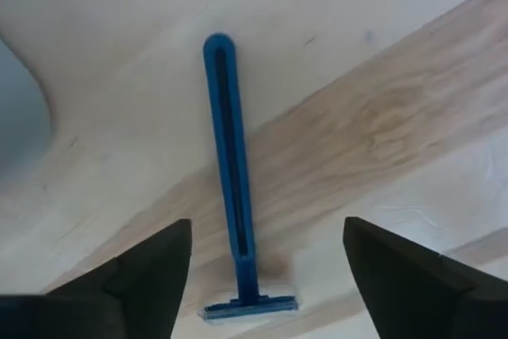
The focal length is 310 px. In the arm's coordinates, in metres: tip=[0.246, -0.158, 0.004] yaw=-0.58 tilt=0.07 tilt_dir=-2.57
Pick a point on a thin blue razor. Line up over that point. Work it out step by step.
Thin blue razor: at (230, 161)
Spot straight below the gripper: (269, 203)
Gap right in the picture ≈ -0.015 m
Gap up in the picture ≈ 0.020 m
Picture right, in the arm's axes = (cos(yaw), sin(yaw)) = (cos(-0.58), sin(-0.58)) = (0.836, -0.548)
Picture up, in the arm's axes = (-sin(yaw), cos(yaw)) = (0.548, 0.836)
Move = gap right × picture right + gap up × picture up = -0.015 × (0.836, -0.548) + 0.020 × (0.548, 0.836) = (-0.002, 0.025) m
Target = tip + move = (0.246, -0.158) + (-0.002, 0.025) = (0.244, -0.133) m
Distance to move = √((-0.002)² + 0.025²) = 0.025 m
Already lined up (within 0.02 m)? 0.025 ≥ 0.02, so no
